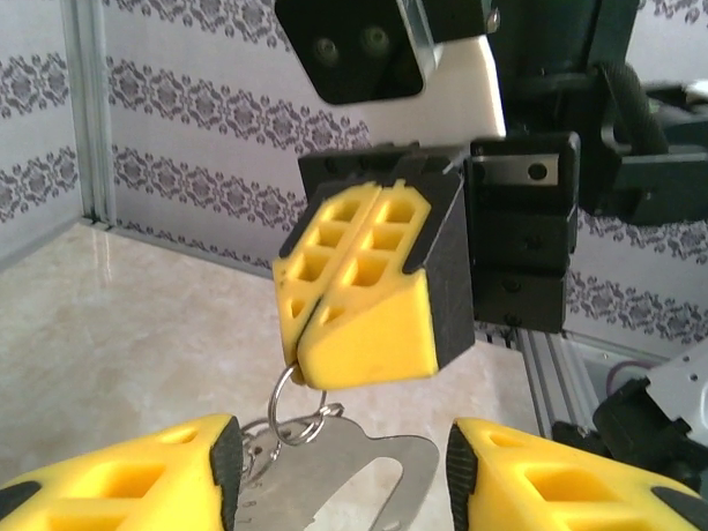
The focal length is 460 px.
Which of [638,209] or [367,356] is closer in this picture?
[367,356]

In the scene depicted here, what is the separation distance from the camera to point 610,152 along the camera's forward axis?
20.9cm

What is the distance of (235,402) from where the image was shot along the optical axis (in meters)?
0.479

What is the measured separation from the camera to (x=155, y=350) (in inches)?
20.25

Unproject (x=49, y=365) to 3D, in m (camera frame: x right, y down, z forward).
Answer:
(-0.322, 0.105, 0.464)

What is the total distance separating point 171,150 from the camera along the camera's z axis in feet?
2.307

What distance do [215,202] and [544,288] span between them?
65.7cm

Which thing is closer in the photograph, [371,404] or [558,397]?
[371,404]

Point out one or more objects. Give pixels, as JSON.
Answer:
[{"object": "keyring", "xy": [366, 483]}]

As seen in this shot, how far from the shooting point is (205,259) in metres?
0.717

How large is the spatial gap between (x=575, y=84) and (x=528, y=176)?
8.6 cm

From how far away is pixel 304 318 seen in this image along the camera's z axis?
122 millimetres

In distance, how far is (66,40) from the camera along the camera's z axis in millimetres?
615

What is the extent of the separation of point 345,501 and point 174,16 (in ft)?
2.068

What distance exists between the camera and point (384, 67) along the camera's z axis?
5.60 inches

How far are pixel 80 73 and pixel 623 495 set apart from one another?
2.577ft

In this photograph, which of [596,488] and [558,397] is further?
[558,397]

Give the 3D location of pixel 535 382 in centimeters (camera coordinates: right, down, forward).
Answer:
(24.4, 15.8, 61.4)
